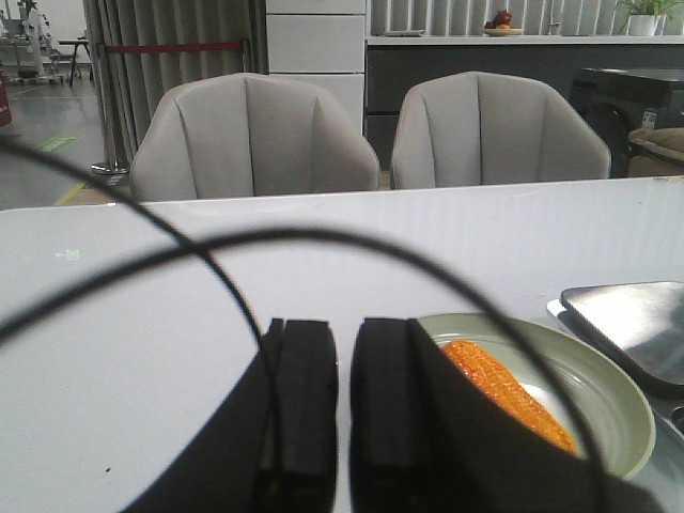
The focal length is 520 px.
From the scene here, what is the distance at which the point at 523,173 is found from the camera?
1.22m

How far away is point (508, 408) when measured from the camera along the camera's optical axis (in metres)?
0.33

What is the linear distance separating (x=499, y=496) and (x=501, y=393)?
0.30 m

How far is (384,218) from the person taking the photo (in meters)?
0.79

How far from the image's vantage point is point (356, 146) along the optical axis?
108.5cm

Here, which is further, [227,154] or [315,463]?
[227,154]

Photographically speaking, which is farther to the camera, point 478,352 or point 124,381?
point 124,381

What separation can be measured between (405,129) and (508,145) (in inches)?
10.15

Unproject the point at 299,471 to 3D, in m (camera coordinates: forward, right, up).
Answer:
(0.072, -0.006, -0.033)

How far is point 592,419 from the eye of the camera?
0.37 metres

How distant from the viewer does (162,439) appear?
0.37 metres

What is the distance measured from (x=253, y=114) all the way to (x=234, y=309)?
693 mm

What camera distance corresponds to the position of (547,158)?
1.19 m

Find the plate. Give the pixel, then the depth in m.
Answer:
(604, 397), 0.379 m

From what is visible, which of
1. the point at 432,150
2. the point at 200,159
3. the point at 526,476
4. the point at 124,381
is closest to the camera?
the point at 526,476

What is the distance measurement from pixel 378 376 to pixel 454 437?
24mm

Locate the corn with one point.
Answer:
(502, 390)

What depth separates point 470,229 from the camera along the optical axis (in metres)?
0.74

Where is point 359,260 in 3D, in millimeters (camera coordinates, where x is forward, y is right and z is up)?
(647, 21, -34)
